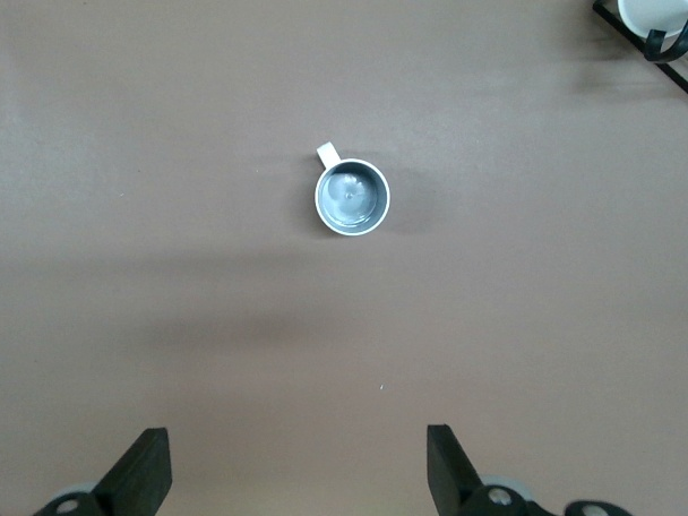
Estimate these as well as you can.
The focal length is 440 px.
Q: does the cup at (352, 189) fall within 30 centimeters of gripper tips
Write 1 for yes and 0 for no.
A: 0
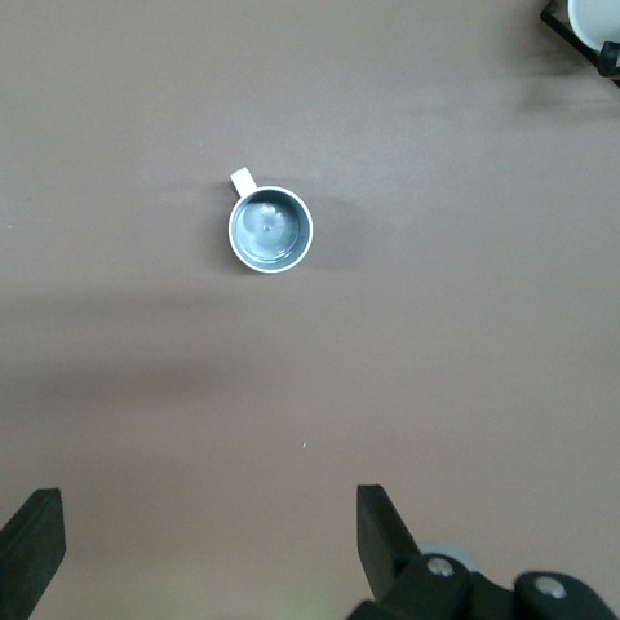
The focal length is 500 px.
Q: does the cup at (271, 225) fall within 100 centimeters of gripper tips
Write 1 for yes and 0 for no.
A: 1
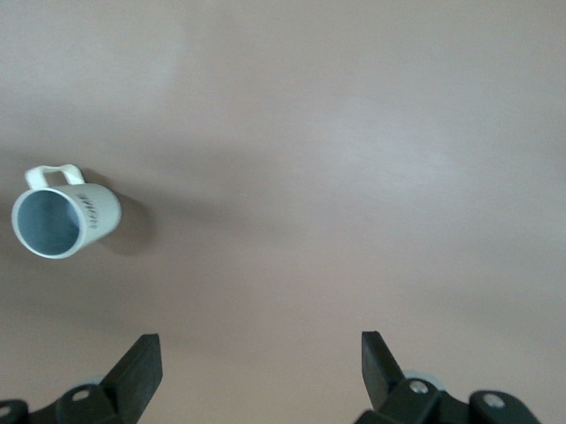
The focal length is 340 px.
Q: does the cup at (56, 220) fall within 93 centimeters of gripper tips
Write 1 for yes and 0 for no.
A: 1
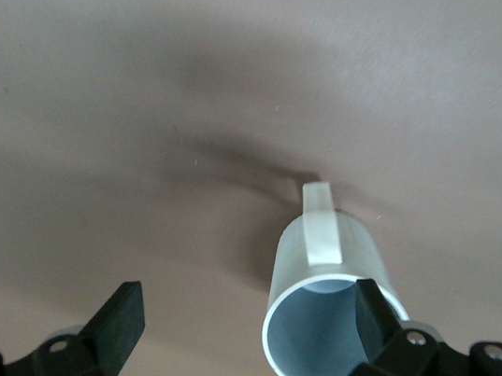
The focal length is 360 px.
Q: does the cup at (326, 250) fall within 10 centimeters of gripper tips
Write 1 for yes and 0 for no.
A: 1
